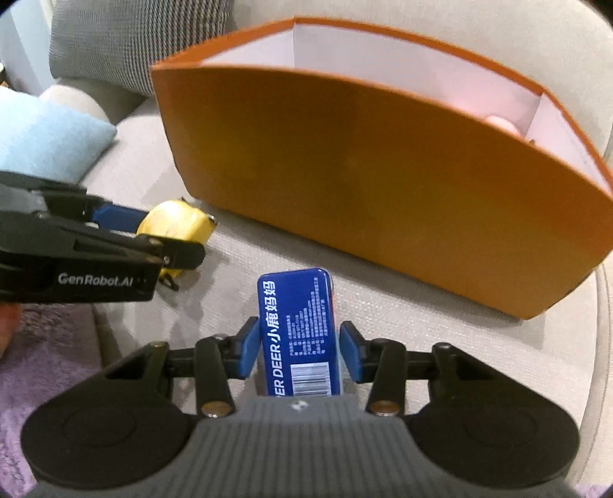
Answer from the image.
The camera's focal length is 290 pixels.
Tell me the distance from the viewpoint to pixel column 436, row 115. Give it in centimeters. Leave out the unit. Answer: 9.8
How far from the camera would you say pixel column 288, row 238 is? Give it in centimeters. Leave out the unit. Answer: 22.9
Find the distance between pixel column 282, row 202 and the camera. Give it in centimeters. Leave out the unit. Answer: 19.0
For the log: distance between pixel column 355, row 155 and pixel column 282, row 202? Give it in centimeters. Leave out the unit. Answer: 7.1
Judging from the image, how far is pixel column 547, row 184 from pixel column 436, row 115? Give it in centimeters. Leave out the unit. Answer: 6.2
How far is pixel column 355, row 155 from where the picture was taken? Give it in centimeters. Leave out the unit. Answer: 13.4
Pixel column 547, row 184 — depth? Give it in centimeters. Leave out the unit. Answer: 9.3
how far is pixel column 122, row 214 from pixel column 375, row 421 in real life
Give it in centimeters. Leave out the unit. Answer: 18.5
